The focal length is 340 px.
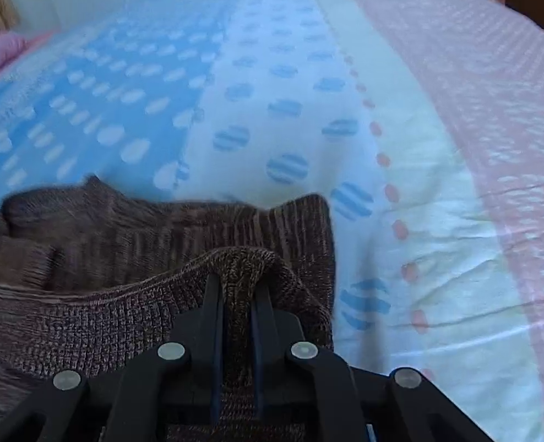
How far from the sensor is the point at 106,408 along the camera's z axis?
6.2 centimetres

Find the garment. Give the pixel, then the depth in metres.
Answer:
(96, 314), 0.146 metres

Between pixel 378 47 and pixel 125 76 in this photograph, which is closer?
pixel 378 47

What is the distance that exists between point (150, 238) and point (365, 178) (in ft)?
0.471

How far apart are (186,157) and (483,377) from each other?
251 millimetres

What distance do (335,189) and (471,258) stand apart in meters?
0.099

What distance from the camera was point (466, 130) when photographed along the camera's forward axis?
0.242 m

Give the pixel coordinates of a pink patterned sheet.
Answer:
(531,148)

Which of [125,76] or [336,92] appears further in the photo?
[125,76]

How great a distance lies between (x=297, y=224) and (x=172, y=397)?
12.4cm

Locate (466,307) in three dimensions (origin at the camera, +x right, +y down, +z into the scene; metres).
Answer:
(0.104, 0.047, 0.154)

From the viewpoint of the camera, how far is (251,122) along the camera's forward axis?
278 mm

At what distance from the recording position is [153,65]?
417 millimetres

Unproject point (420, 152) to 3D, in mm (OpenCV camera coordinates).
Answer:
(113, -49, 233)

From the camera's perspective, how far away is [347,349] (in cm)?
15.2

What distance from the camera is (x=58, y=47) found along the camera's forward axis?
0.701 metres

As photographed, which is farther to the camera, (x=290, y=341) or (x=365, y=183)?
(x=365, y=183)

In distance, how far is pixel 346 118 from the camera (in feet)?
0.875

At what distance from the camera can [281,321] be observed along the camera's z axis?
0.307 ft
